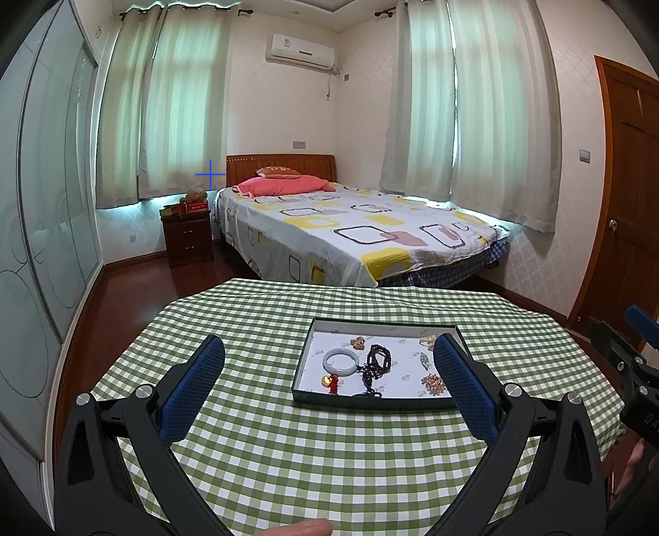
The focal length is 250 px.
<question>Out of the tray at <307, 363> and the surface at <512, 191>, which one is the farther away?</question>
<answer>The surface at <512, 191>.</answer>
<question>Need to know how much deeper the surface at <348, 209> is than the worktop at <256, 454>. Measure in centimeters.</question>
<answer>About 128 centimetres.</answer>
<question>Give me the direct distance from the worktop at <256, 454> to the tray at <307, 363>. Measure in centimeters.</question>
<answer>About 21 centimetres.</answer>
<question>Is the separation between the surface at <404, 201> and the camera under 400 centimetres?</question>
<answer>Yes.</answer>
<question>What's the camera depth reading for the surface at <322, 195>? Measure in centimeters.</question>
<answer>About 216 centimetres.</answer>
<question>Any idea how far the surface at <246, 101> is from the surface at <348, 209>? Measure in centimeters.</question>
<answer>About 182 centimetres.</answer>
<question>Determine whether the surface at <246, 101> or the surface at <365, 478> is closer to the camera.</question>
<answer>The surface at <365, 478>.</answer>
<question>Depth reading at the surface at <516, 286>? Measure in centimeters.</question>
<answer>About 155 centimetres.</answer>
